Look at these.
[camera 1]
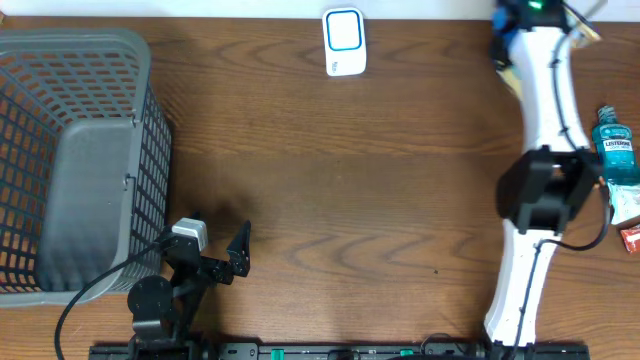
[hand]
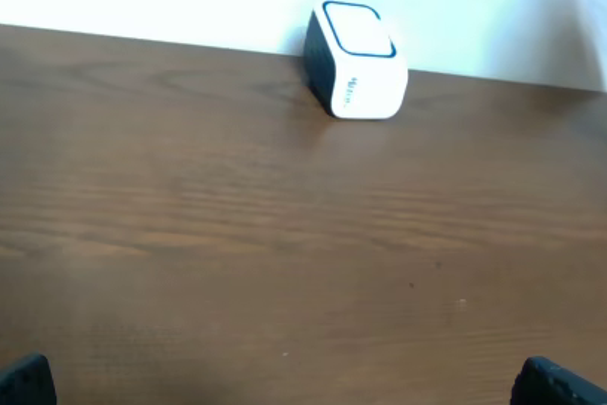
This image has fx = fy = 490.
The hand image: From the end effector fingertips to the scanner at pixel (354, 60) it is forty-three centimetres.
